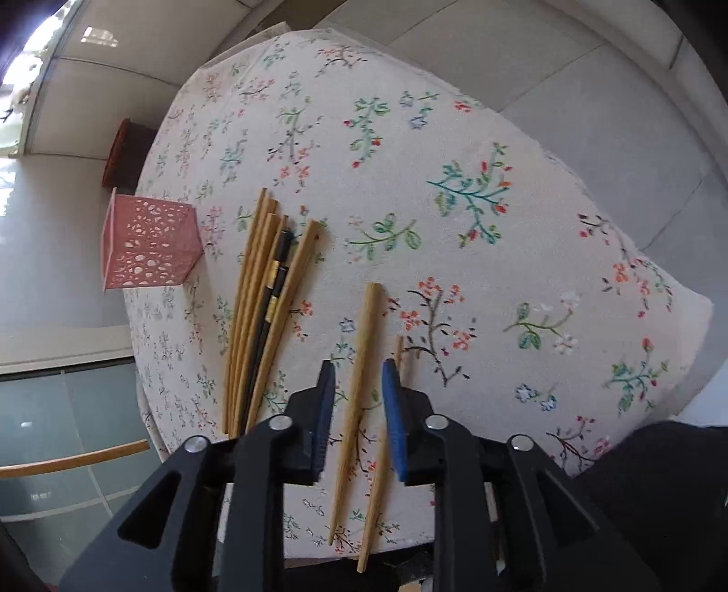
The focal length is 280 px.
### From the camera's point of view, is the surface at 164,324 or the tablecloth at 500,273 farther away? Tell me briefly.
The surface at 164,324 is deeper.

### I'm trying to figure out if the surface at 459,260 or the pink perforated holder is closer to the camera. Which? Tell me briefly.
Pretty sure it's the surface at 459,260.

